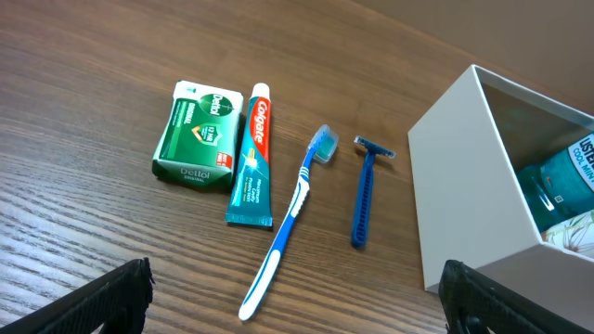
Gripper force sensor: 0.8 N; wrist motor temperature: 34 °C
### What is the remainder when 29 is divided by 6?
The remainder is 5, because 6 times 4 is 24 and 29 minus 24 is 5.

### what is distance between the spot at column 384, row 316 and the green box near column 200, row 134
I get 191 millimetres.

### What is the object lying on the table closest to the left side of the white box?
A blue disposable razor

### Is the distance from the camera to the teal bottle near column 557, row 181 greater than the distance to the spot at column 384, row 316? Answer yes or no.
Yes.

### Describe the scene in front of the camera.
Several personal care items, including a soap package, a tube of toothpaste, a toothbrush and a razor, are laid out on a brown wooden surface. An open white box on the right holds a teal bottle and another item. Dark gripper fingers show at the bottom edge of the picture.

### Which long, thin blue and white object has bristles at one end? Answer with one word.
Toothbrush

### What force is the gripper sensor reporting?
0.8 N

